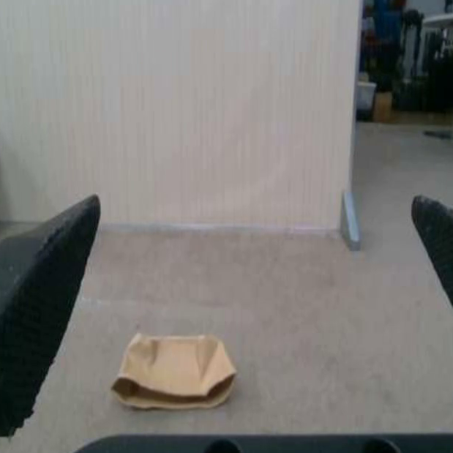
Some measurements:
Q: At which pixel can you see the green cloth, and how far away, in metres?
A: not found
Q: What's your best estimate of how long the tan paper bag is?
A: 0.181 m
